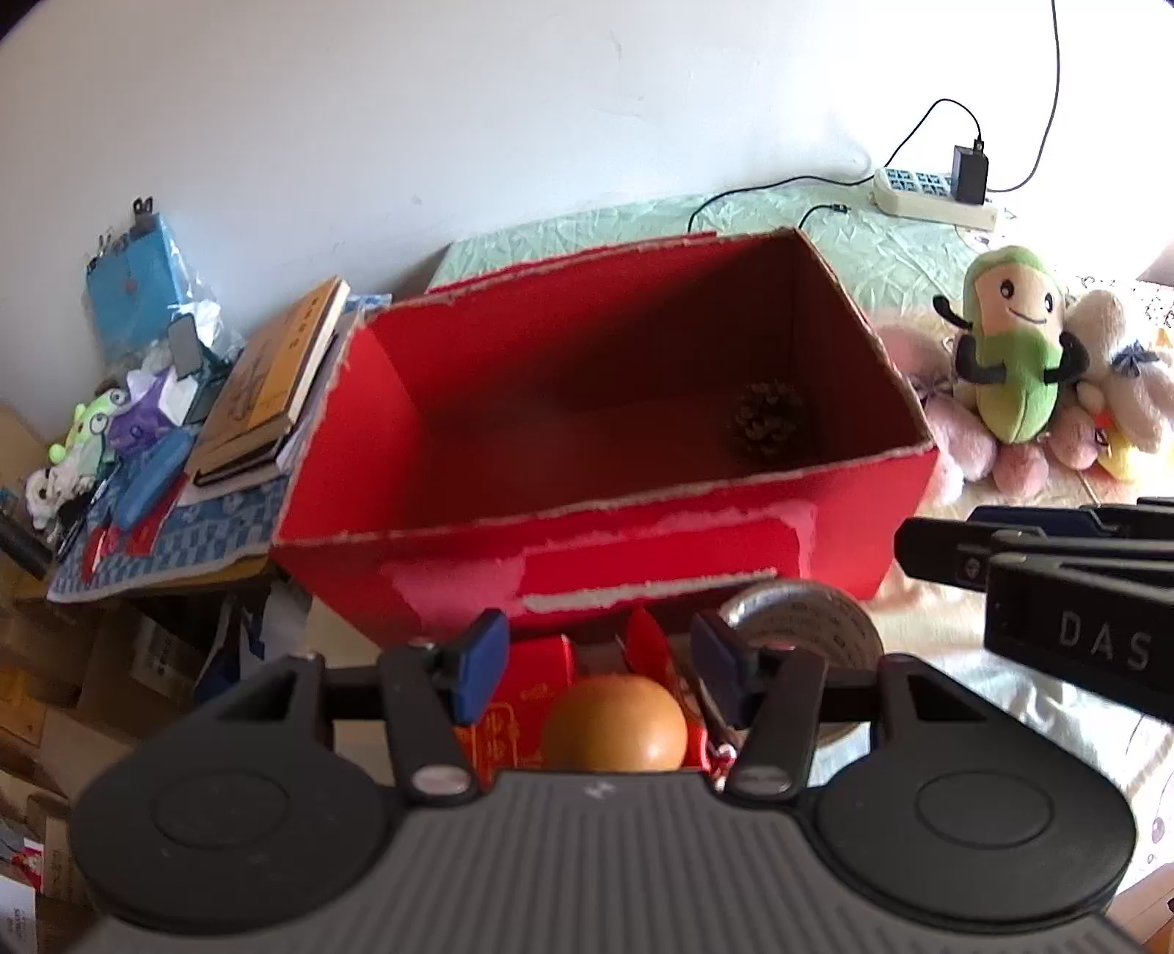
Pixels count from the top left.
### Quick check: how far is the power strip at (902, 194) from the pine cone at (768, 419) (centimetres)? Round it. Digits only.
44

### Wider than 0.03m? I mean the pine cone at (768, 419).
yes

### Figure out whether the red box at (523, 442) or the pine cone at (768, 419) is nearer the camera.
pine cone

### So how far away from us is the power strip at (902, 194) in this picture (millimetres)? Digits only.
516

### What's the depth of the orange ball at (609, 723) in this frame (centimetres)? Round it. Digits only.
19

